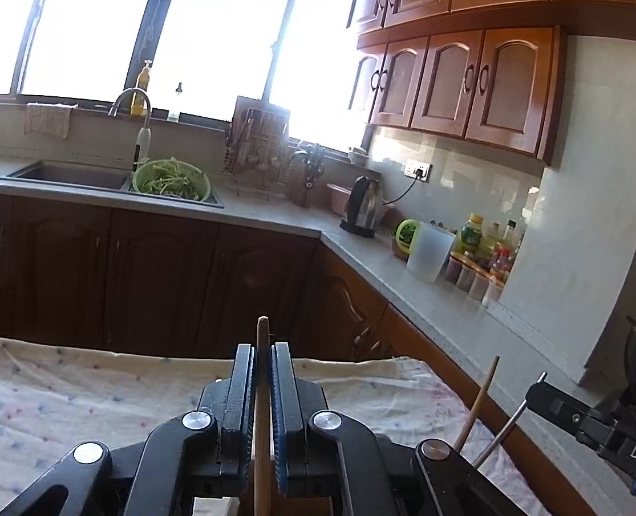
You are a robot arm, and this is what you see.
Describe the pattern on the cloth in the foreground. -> It is a pale cloth with small, scattered coloured spots or flower-like prints.
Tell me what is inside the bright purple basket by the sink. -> The basket by the sink is green, not purple, and it holds leafy green vegetables.
How much further from the camera does the spot near <363, 207> appear to be than the spot at <8, 179> in m? -> 0.55m
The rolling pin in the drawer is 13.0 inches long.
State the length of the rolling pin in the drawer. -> 13.0 inches
The cloth-covered table near <19, 402> to the white jug near <431, 259>, how far in m? -> 1.05m
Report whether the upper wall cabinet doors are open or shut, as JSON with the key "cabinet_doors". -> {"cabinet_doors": "shut"}
